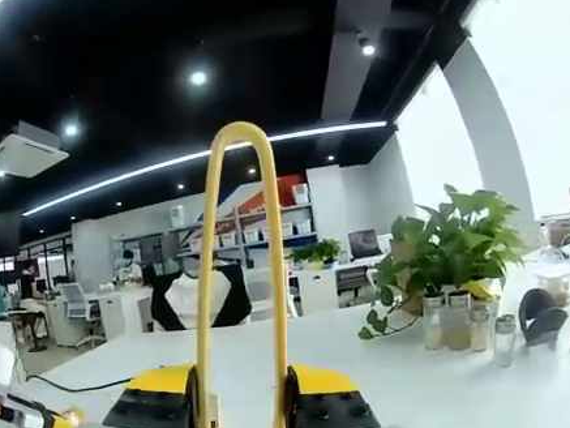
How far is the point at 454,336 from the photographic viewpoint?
47.4cm

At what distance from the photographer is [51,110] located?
6.760ft

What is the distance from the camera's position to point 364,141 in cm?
472.5

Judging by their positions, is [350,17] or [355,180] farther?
[355,180]

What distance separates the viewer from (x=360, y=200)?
5.22 metres

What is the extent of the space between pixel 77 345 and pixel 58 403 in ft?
12.22

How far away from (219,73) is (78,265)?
4.65 m

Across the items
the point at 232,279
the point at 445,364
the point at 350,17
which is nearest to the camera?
the point at 445,364

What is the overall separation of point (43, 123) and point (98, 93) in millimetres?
870

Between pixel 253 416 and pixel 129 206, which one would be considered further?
pixel 129 206

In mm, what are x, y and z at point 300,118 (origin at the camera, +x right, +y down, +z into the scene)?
(259, -1402, 3858)

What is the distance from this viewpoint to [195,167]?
4.71 meters

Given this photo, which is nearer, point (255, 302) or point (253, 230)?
point (255, 302)

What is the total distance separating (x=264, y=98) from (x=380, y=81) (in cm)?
152.0

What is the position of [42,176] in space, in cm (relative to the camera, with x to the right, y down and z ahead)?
(-389.7, -75.2, 317.3)

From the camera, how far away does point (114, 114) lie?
265.0cm

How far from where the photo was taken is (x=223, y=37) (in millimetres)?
2089

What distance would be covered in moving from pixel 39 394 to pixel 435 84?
381.9 centimetres

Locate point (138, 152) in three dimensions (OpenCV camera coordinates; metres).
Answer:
(-2.157, -0.991, 3.658)

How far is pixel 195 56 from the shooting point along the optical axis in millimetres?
2252

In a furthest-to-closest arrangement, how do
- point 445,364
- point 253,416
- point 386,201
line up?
point 386,201 → point 445,364 → point 253,416

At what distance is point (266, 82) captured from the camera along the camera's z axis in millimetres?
2932

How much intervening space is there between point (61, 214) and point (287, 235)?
4.75 metres
